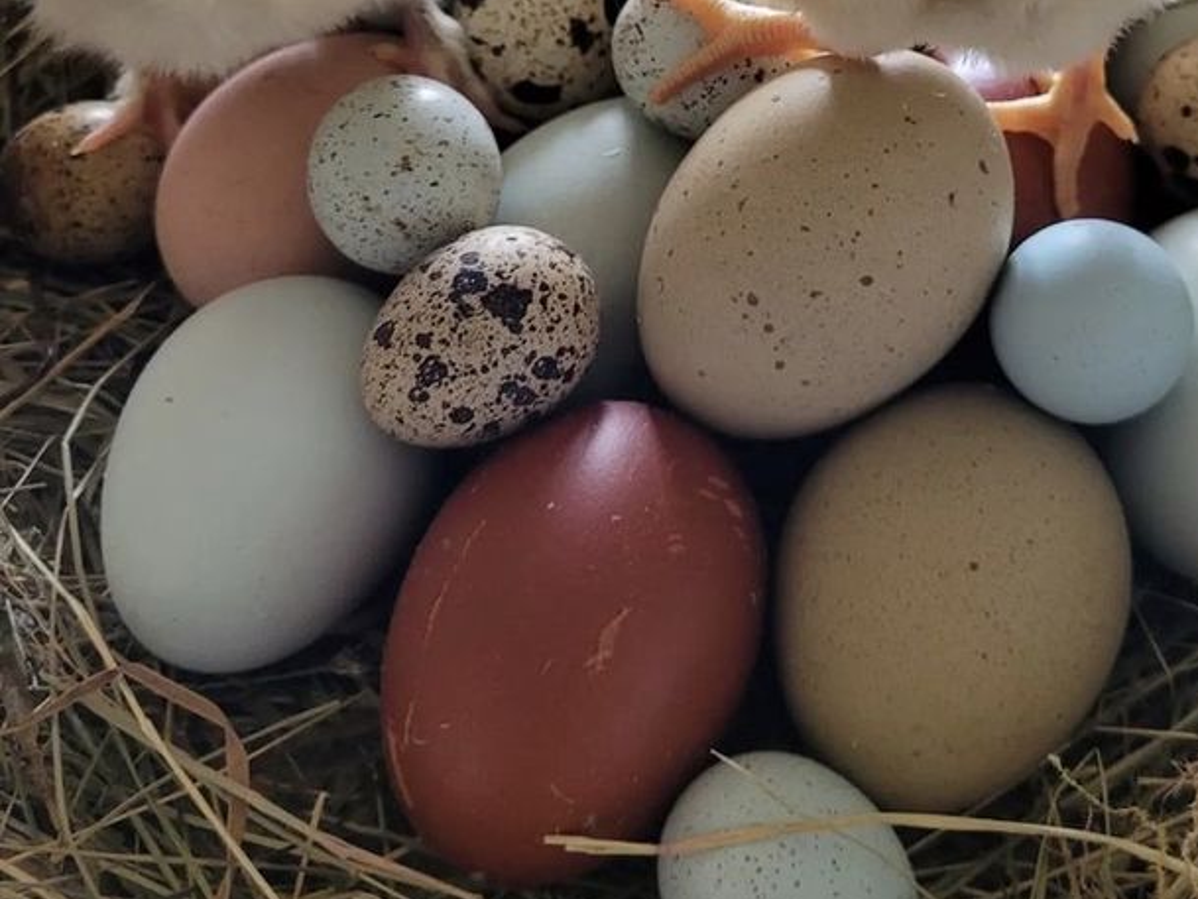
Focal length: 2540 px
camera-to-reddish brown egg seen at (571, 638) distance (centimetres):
31
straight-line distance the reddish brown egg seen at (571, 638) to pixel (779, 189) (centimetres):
6
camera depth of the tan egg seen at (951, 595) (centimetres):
31
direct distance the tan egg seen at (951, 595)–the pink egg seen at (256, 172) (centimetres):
11
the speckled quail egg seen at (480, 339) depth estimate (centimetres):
31
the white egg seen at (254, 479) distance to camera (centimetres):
32
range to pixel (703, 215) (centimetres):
32
